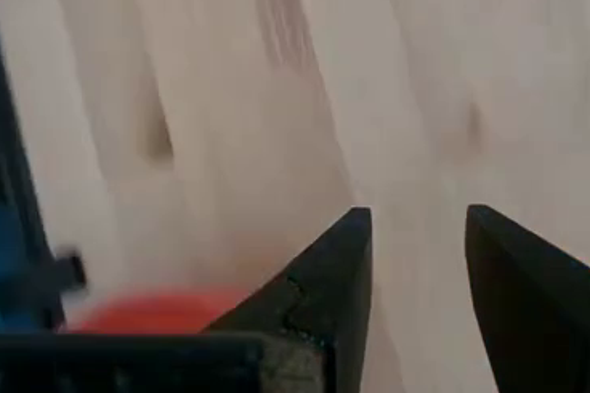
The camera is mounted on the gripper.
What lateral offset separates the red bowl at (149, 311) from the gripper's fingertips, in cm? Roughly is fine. 13 cm to the left
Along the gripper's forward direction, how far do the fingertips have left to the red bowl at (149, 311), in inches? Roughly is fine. ~5 in
